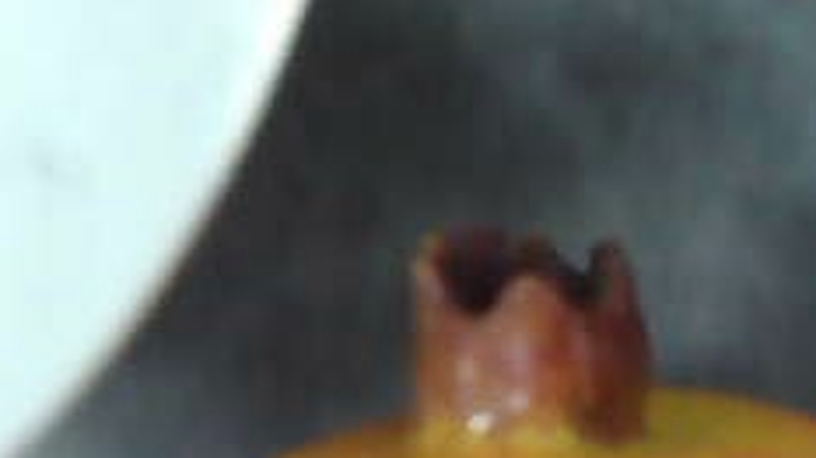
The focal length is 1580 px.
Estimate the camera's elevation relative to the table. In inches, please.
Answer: approximately 5.4 inches
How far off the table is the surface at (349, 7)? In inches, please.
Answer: approximately 0.0 inches
